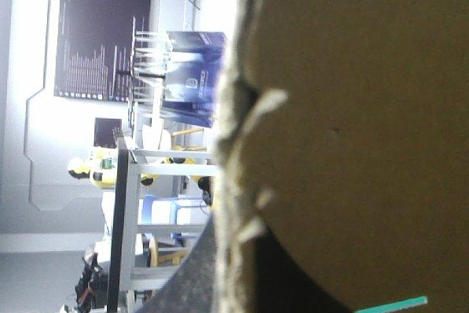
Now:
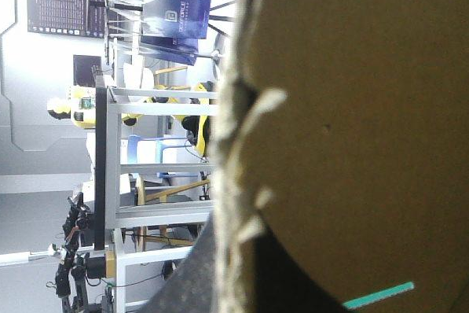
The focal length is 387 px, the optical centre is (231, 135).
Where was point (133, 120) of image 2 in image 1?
[150, 180]
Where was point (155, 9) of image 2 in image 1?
[177, 77]
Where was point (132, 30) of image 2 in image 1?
[153, 95]
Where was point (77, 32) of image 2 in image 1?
[100, 97]
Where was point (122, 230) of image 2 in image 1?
[135, 292]
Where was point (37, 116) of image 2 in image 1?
[56, 176]
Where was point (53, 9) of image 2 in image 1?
[79, 76]
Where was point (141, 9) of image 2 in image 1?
[164, 77]
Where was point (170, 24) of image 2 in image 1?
[191, 91]
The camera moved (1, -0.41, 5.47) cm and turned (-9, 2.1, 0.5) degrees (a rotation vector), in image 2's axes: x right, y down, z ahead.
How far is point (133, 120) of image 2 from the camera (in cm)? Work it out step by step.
In image 1: (150, 180)
Lens distortion: small
With the camera's turn undone = (150, 180) rotated by (9, -2.1, -0.5) degrees = (136, 120)
Disparity in x = 136 - 133 = 3 px, too small to triangulate
Depth ≈ 362.0 cm
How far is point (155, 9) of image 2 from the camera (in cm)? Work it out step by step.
In image 1: (177, 77)
Lens distortion: small
With the camera's turn undone = (177, 77) rotated by (9, -2.1, -0.5) degrees = (159, 13)
Disparity in x = 159 - 155 = 4 px, too small to triangulate
Depth ≈ 236.9 cm
